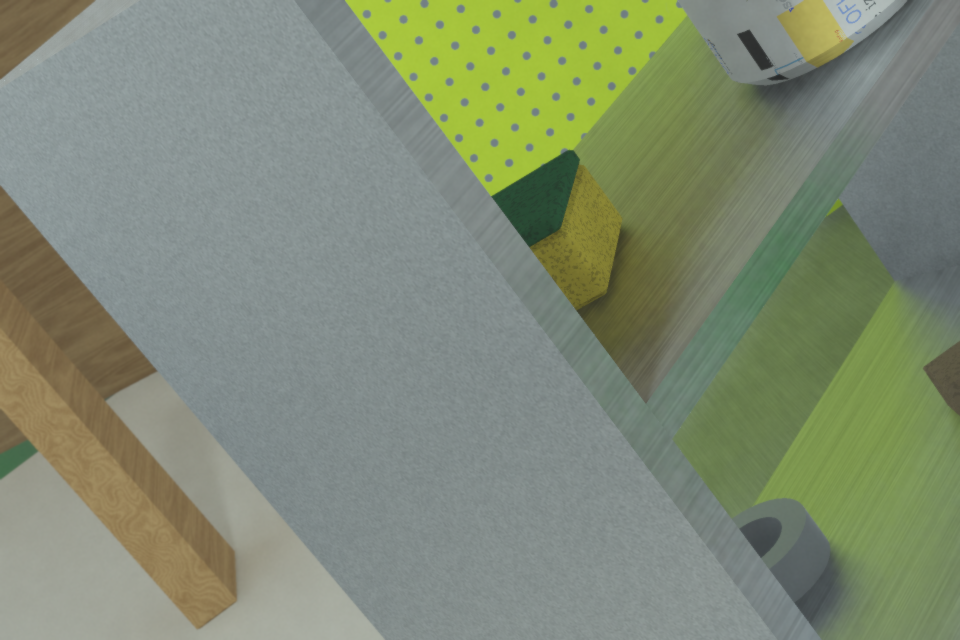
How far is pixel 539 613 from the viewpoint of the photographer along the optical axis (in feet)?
2.06

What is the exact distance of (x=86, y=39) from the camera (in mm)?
554

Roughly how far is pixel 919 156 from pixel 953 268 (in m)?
0.07

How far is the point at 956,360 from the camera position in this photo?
784mm

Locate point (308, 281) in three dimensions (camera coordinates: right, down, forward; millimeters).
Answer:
(-53, -12, 574)

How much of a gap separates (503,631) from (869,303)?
389 millimetres

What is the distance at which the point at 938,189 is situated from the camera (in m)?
0.88

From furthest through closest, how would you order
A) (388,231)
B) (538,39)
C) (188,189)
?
(538,39) → (188,189) → (388,231)

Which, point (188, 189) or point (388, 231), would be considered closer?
point (388, 231)

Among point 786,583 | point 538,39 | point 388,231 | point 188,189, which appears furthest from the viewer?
point 538,39

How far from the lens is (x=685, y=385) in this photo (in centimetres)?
55.9

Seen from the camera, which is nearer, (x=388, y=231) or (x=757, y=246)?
(x=388, y=231)

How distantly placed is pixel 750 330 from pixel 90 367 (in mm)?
4058

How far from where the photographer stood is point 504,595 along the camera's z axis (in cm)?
63.4

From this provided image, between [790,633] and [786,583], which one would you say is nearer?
[790,633]

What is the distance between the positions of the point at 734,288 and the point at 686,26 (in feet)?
1.00

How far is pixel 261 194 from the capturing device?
557 millimetres

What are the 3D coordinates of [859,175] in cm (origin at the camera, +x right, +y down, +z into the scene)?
(18.3, -7.0, 90.3)

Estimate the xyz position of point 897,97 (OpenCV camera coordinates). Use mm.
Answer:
(146, -78, 652)

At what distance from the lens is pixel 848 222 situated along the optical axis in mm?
1068

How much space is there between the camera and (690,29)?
0.85 metres

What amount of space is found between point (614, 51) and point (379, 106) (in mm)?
563

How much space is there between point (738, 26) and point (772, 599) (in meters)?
0.23
